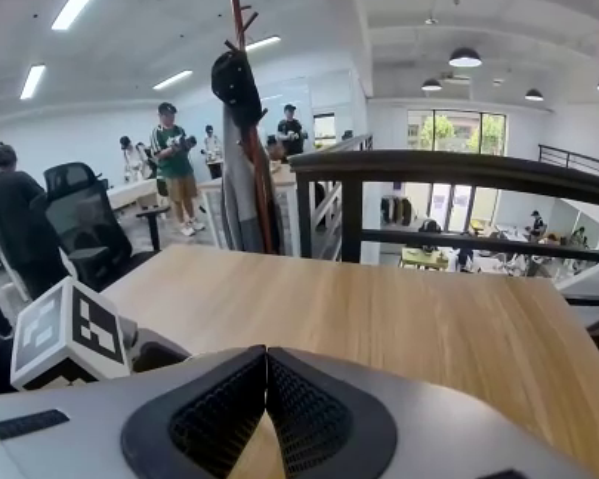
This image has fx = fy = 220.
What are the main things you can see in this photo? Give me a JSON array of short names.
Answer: ["wooden table", "gripper", "cube with black and white markers", "office chair", "coat stand", "black cap", "grey garment", "dark railing", "people", "ceiling lights", "windows"]
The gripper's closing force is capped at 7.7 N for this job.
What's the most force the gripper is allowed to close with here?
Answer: 7.7 N
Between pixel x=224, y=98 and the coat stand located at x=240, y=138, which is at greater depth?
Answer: coat stand located at x=240, y=138
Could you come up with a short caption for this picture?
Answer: Gripper's view of a busy upstairs workspace
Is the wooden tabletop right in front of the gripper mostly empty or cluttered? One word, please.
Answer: Empty
